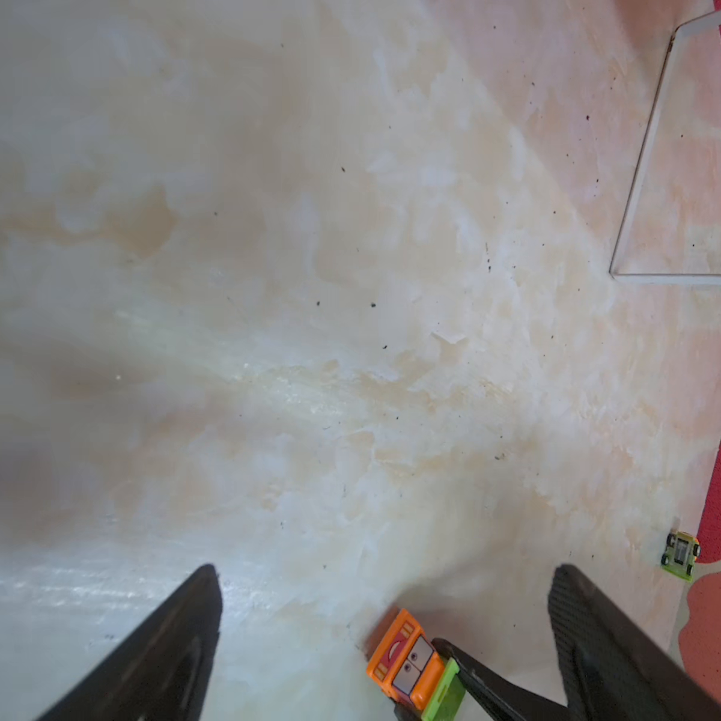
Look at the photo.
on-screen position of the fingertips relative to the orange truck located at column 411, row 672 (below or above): above
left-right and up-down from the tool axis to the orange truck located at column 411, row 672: right by 0.010 metres, down by 0.111 metres
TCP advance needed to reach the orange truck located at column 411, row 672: 0.038 metres
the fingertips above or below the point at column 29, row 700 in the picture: above
